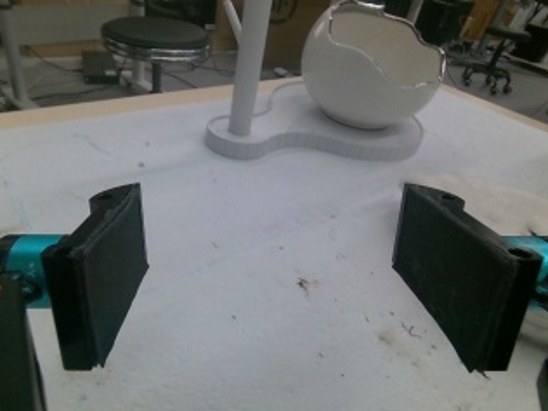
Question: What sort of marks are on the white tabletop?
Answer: It has scattered dark specks and brownish smudges.

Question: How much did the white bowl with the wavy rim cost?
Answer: I can't tell from the photo.

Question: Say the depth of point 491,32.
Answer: 293.1 cm.

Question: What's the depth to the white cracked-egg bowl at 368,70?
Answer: 33.2 cm.

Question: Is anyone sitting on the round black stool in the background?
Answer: No, it's empty.

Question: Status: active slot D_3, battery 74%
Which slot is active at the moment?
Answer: Slot D_3.

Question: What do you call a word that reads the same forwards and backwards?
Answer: A word like that is called a palindrome.

